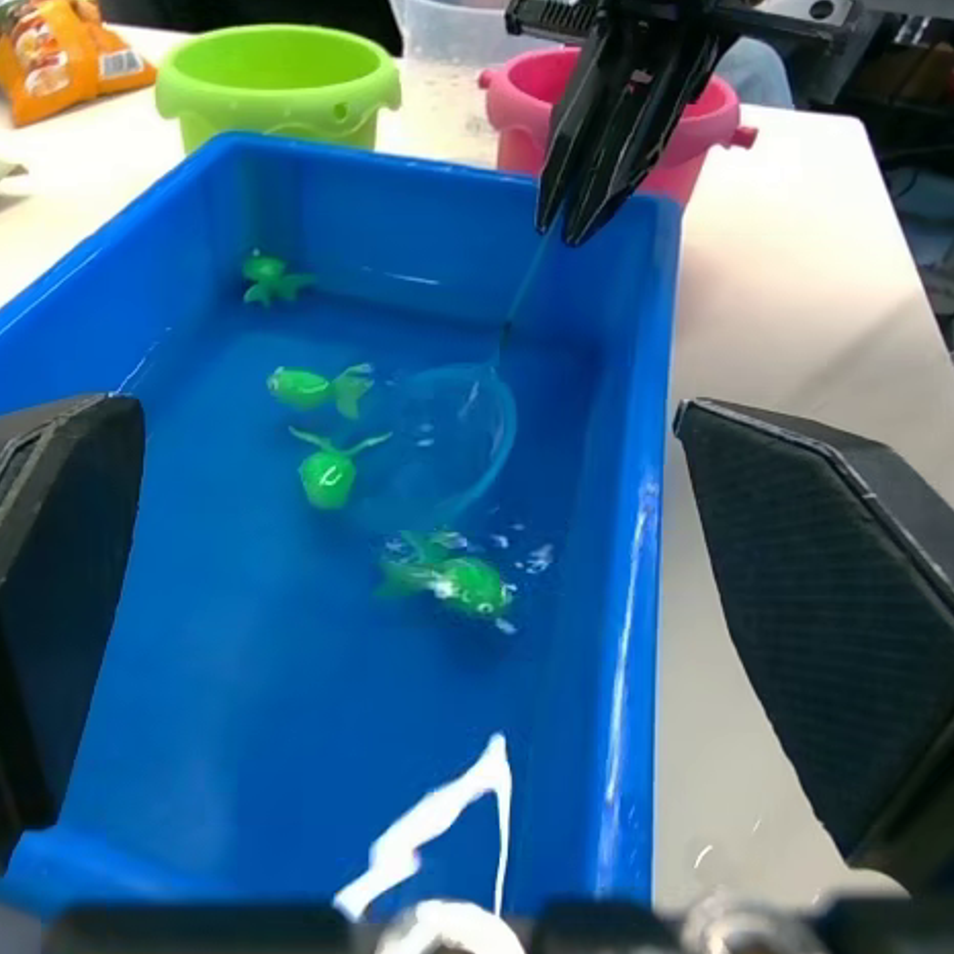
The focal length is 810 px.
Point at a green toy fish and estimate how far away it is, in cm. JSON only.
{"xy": [297, 387], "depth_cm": 29.5}
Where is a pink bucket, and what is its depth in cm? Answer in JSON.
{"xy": [521, 95], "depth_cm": 32.0}
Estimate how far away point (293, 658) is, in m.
0.216
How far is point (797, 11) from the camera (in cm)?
20.9
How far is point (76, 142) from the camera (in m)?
0.528
